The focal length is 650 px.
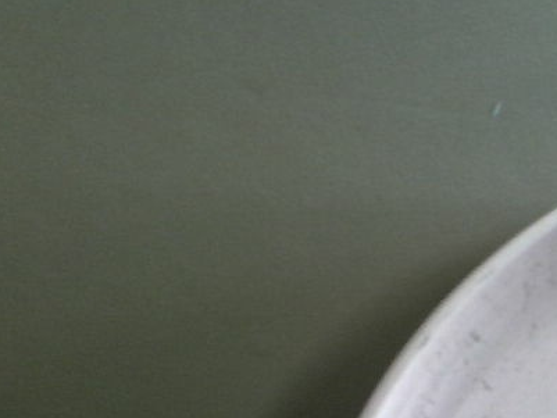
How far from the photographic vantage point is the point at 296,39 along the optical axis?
0.152 metres

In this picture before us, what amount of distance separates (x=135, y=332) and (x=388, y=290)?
0.201 ft

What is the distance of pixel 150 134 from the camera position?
5.92 inches

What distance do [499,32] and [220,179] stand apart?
3.00 inches

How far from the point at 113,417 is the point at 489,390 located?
3.54 inches

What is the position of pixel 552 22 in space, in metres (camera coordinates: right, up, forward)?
(0.067, 0.046, 0.157)

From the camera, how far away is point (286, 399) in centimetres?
15.6

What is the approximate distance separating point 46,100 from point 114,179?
2.3 centimetres

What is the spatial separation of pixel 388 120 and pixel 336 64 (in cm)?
1.8

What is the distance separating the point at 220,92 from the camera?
0.496ft

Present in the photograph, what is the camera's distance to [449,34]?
15.5 centimetres

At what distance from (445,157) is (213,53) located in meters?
0.060

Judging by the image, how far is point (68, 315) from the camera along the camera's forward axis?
0.151 meters

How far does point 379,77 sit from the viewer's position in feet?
0.505

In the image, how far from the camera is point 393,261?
157mm

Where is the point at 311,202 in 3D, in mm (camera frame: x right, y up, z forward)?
(8, 2, 154)

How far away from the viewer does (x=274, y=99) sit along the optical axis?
15.2cm

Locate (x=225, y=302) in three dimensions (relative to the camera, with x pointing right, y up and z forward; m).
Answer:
(-0.013, -0.022, 0.154)
